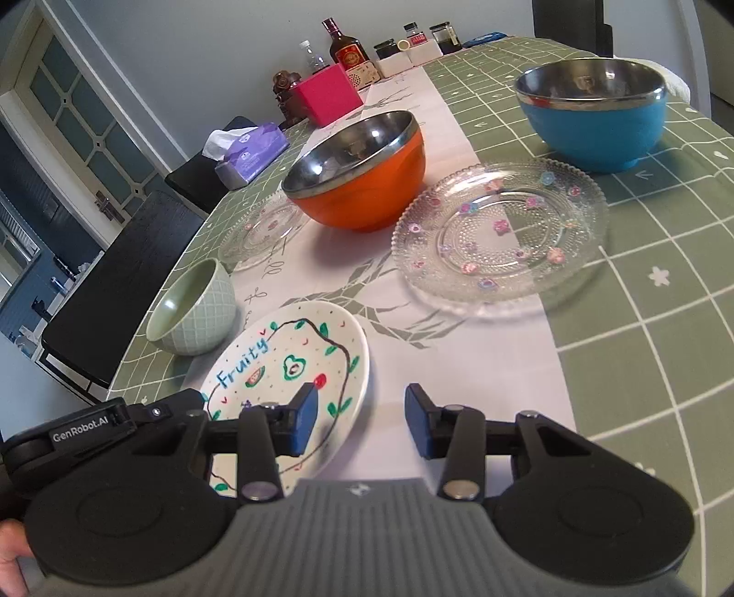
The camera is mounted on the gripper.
Would the point at <369, 71> be farther from the viewpoint than the point at <506, 244>?
a) No
b) Yes
Answer: b)
Is the point at <340, 90> nearer the camera than the point at <349, 512>, or is it the reverse?
a) the point at <340, 90>
b) the point at <349, 512>
Answer: b)
Tell me the distance from the viewpoint to the point at <455, 311>.
a) 7.7 in
b) 4.1 in
Answer: a)
From this vantage point, how far off is the point at <222, 203>?
a) 18.0 in
b) 38.0 in
c) 26.2 in
Answer: c)
please estimate depth for the point at <580, 208>
a) 0.9 in
b) 3.7 in
c) 1.9 in
d) 7.3 in
Answer: d)
Checking: how far is the point at <369, 71> from the point at <349, 512>?
a) 79.1 in
b) 42.5 in
Answer: b)
What distance is there between the point at <506, 244> and the point at <340, 90>?
a) 12.1 in
b) 5.7 in
c) 25.9 in
Answer: c)
